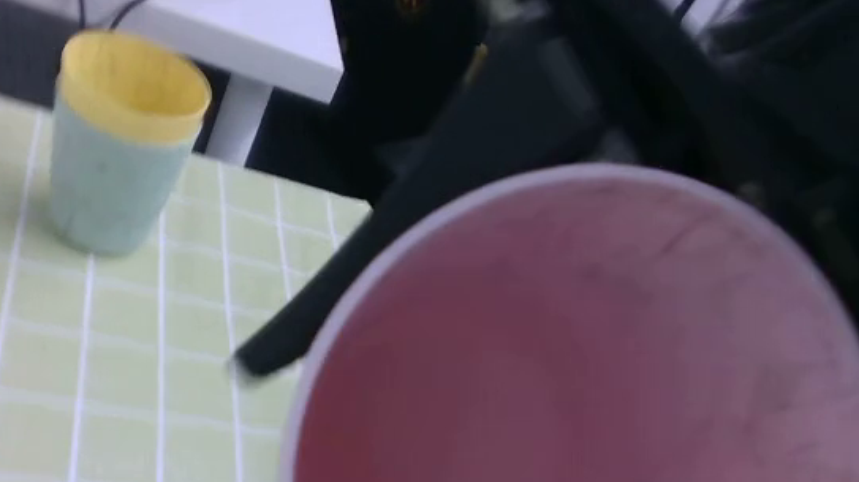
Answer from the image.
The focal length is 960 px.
- what is distance of the cup at (108, 143) to the camera
Write numbers in words.
- forty-five centimetres
- How wide is the cup at (108, 143) from the gripper's point of view? Write numbers in words.
- six centimetres
- The length of the cup at (108, 143) is what? Write numbers in words.
- eleven centimetres
